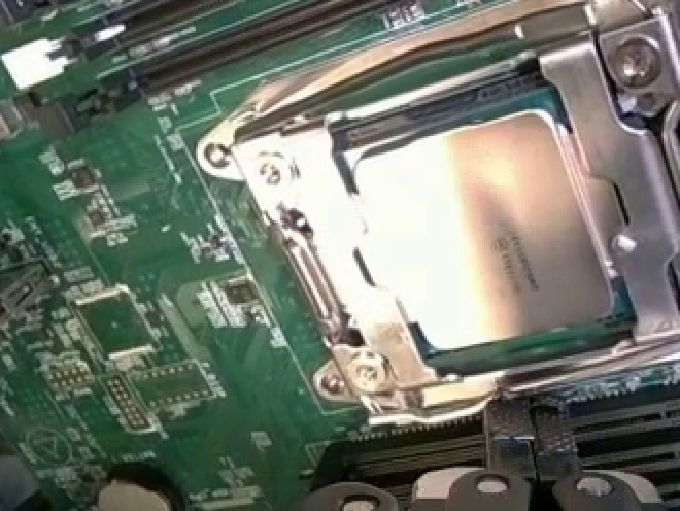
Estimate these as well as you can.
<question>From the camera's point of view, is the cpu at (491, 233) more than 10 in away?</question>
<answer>nope</answer>
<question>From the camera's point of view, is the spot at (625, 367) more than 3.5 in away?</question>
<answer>yep</answer>
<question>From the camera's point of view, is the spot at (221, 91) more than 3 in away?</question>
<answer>yep</answer>
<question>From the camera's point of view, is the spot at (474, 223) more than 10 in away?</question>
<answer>nope</answer>
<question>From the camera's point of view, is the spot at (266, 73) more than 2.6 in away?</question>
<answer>yep</answer>
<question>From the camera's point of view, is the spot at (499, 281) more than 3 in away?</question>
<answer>yep</answer>
